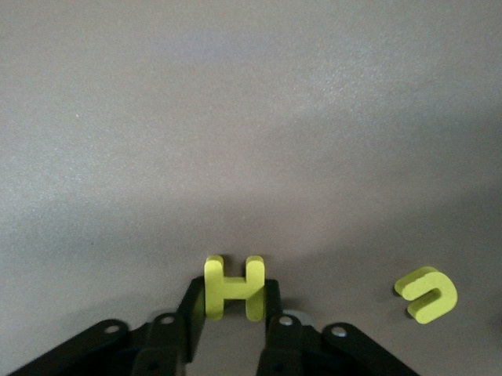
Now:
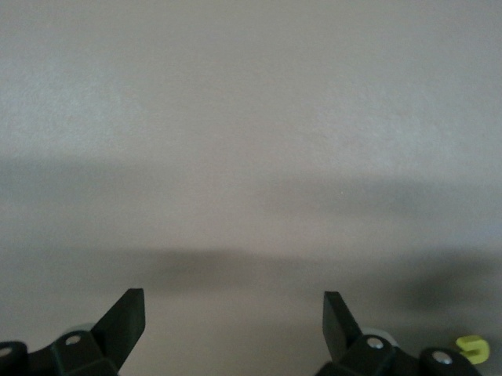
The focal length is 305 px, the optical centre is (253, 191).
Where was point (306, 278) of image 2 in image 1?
[90, 271]
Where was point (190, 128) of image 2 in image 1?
out of view
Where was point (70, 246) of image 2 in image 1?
out of view
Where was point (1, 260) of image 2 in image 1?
out of view
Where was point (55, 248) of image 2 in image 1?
out of view
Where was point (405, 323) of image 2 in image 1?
[291, 290]
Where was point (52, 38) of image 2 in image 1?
out of view
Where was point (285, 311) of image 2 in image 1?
hidden
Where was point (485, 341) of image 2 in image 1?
[443, 274]
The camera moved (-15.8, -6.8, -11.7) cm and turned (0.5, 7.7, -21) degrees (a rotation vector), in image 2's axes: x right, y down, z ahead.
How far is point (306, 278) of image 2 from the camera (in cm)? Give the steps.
Same point in image 1: (90, 271)
Lens distortion: small
Corrected for the turn = (90, 271) rotated by (-0.5, -7.7, 21) degrees = (12, 204)
Disparity in x = 12 - 306 = -294 px
Pixels from centre = 12 - 253 = -241 px
Depth = (focal length * move right - pixels from centre * move ahead) / disparity = (305 * (-15.8) - (-241) * (-11.7)) / (-294) = (-4819 - 2819.7) / (-294) = -7638.7 / (-294) = 26.0 cm
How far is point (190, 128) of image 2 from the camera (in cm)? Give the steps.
Same point in image 1: out of view, so can't triangulate
Depth by eye ≈ 23.5 cm
